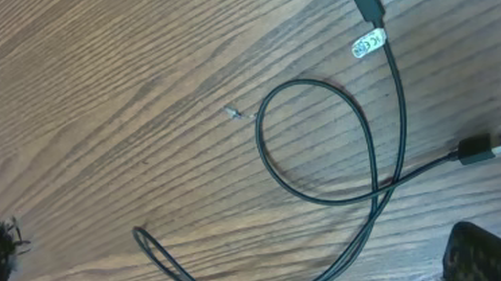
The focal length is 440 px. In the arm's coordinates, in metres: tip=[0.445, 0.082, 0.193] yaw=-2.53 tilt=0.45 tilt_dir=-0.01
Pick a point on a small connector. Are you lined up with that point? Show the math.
Small connector: at (482, 147)
Spot straight below the gripper: (350, 86)
Gap right in the image ≈ 0.077 m
Gap up in the image ≈ -0.028 m
Image right, in the arm's axes = (cos(yaw), sin(yaw)) = (cos(-2.53), sin(-2.53)) = (-0.819, -0.574)
Image up, in the arm's axes = (-sin(yaw), cos(yaw)) = (0.574, -0.819)
Move = gap right * image right + gap up * image up = 0.077 * (-0.819, -0.574) + (-0.028) * (0.574, -0.819) = (-0.079, -0.021) m
Target = tip + move = (0.445, 0.082) + (-0.079, -0.021) = (0.366, 0.061) m
Length of the move = sqrt((-0.079)^2 + (-0.021)^2) = 0.082 m
Lined up (within 0.02 m)? 0.082 >= 0.02, so no
